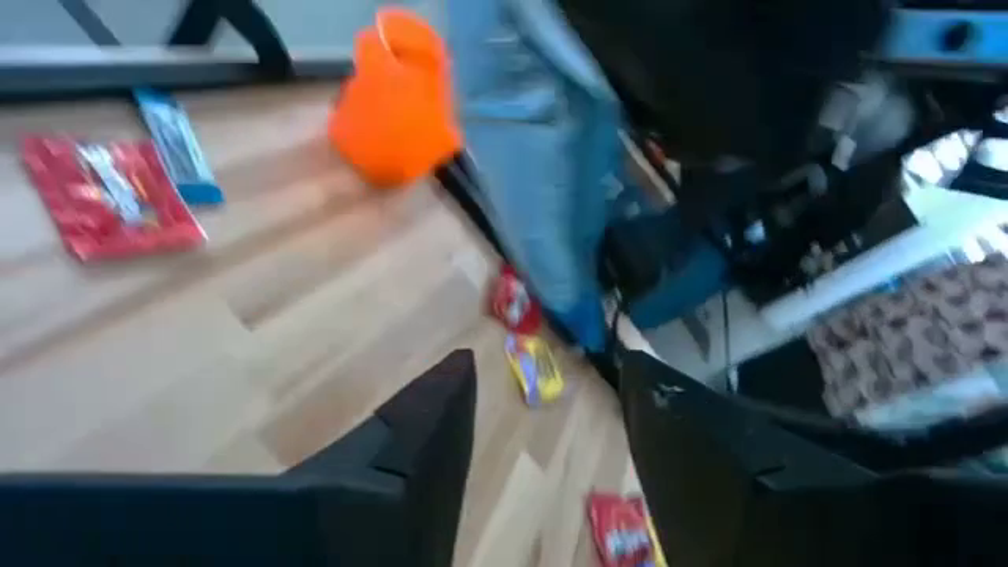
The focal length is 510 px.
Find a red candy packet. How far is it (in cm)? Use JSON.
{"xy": [123, 219], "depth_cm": 30.5}
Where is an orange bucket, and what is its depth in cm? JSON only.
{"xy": [394, 128], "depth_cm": 47.3}
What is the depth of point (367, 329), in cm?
41.0
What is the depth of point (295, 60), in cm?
49.8
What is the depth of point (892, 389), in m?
2.749
